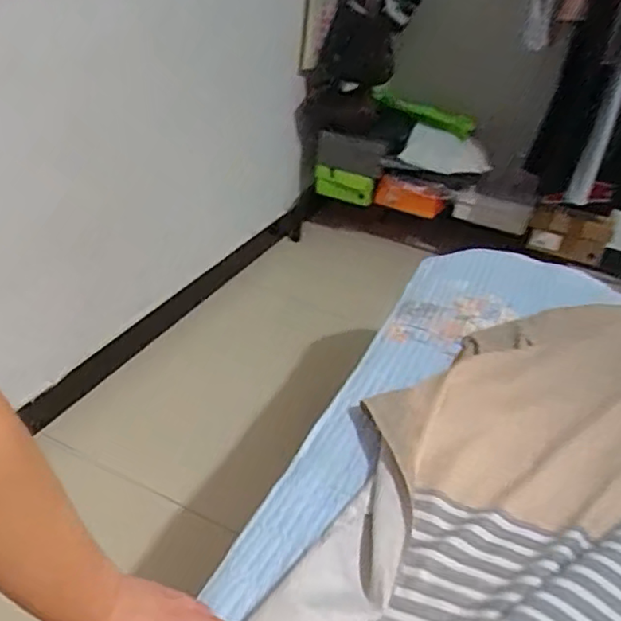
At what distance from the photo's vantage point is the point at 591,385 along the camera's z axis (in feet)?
3.06

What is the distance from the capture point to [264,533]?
697 millimetres

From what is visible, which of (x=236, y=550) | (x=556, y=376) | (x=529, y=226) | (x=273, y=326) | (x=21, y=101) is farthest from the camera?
(x=273, y=326)

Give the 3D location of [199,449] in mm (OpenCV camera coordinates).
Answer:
(-307, 384, 1688)

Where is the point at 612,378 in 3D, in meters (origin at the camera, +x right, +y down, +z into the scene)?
(0.467, 0.105, 0.943)

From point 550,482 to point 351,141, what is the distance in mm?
1269

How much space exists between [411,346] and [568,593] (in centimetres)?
44.2

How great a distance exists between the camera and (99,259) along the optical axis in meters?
1.87

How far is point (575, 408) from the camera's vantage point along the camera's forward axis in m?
0.89

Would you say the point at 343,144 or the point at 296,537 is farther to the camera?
the point at 343,144

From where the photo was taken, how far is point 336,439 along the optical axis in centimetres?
82.5

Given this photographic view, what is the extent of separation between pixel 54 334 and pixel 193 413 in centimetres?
51.2

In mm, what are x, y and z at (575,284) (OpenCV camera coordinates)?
(477, -47, 1101)

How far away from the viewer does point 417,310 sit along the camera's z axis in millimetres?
1054

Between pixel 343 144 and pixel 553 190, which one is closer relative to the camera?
pixel 553 190

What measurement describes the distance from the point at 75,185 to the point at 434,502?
4.731 feet

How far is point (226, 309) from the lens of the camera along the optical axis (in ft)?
6.33

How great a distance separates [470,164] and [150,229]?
946 mm

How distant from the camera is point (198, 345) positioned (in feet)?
6.07

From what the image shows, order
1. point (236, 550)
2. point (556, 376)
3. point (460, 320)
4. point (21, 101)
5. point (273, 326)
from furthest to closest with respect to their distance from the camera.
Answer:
point (273, 326) → point (21, 101) → point (460, 320) → point (556, 376) → point (236, 550)

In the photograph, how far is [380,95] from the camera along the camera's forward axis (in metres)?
1.73

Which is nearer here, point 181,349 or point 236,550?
point 236,550

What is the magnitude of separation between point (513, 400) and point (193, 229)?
48.44 inches
